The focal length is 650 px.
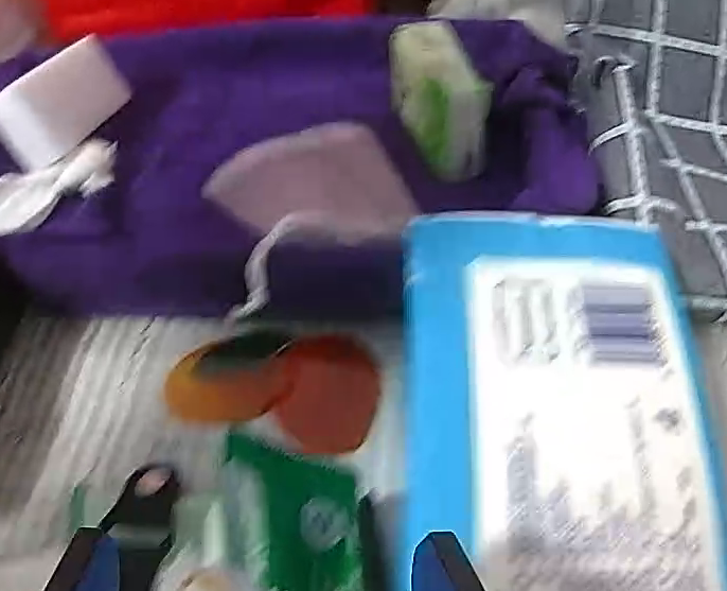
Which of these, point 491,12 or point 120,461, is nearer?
point 120,461

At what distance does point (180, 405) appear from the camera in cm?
24.1

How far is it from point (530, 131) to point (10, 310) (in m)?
0.254

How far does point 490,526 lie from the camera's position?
145 millimetres

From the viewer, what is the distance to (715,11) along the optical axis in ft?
0.943

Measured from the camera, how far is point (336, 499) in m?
0.205

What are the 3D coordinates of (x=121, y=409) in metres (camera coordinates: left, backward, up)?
(0.095, -0.242, -0.044)

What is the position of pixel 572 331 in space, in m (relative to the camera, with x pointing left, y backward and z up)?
(-0.060, -0.180, -0.009)

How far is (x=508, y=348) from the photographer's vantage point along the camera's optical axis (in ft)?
0.582

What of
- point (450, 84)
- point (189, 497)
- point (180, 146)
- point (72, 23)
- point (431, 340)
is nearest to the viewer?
point (431, 340)

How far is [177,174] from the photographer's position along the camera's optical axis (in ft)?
1.091

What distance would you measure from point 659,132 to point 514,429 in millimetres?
218

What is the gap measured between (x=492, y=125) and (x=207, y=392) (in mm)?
192

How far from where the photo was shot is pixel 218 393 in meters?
0.244

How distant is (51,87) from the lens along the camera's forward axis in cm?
31.2

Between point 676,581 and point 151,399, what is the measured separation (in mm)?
196

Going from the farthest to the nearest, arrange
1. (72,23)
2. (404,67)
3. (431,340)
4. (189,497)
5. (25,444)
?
(72,23)
(404,67)
(25,444)
(189,497)
(431,340)

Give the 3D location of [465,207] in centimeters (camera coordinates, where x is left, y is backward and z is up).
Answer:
(-4.7, -29.7, 4.1)

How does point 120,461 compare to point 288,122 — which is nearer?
point 120,461

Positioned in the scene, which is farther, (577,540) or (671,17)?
(671,17)

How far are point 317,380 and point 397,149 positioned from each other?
142 millimetres

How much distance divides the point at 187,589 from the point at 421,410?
0.075 m

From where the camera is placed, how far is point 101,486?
219 millimetres
